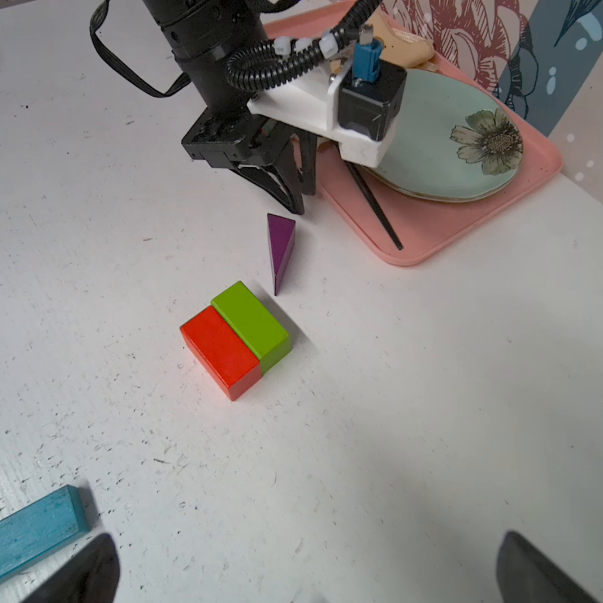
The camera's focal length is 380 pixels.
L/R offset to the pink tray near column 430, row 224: 0.117 meters to the right
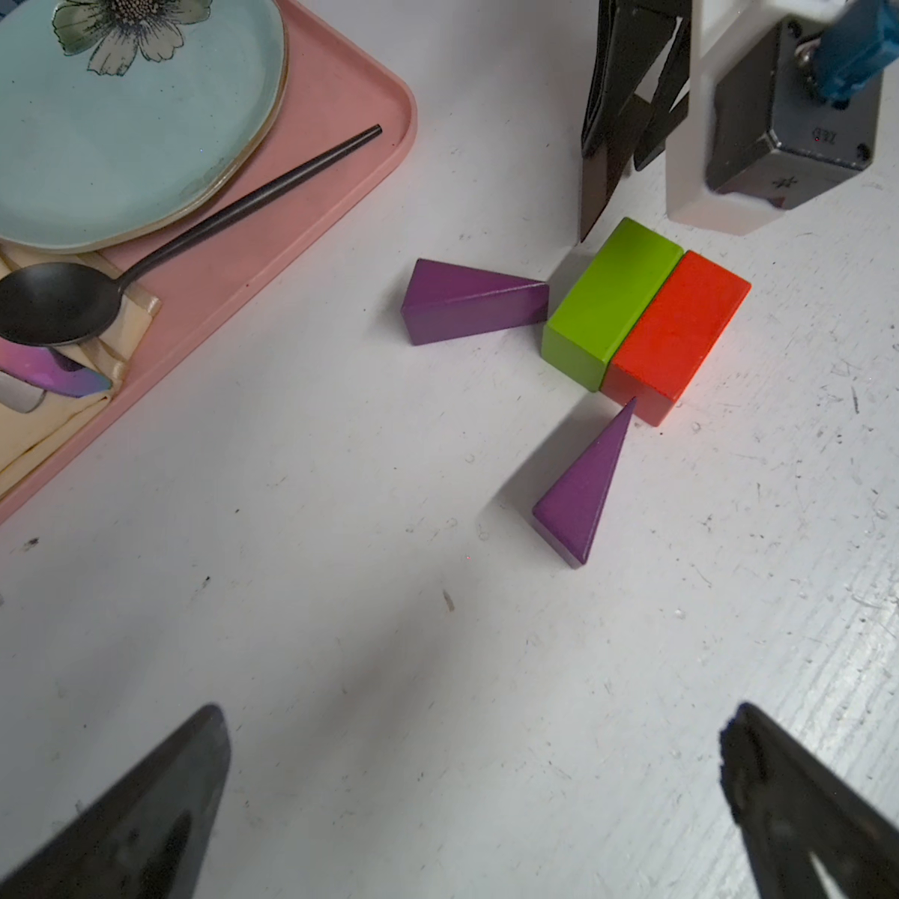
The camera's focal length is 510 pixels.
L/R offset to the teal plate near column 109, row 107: 0.209 meters to the left
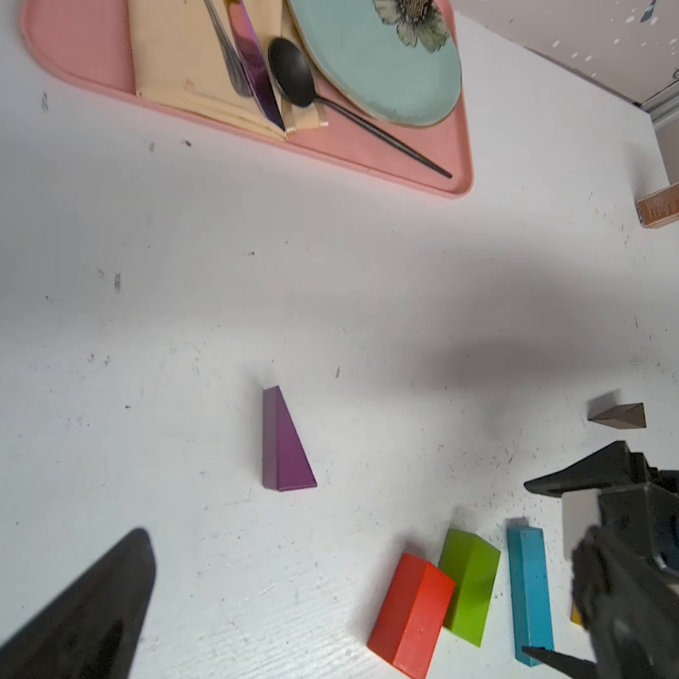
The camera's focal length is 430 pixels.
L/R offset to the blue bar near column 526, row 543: 0.137 meters to the right
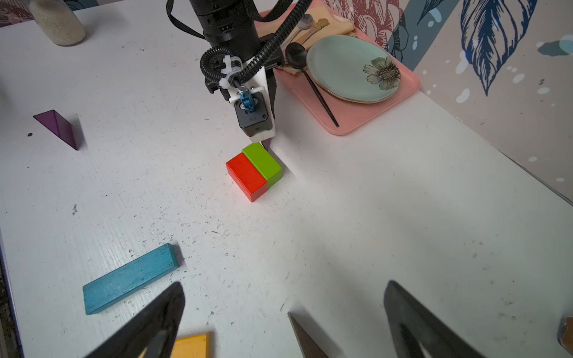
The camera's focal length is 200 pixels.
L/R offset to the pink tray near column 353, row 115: 0.127 meters to the right
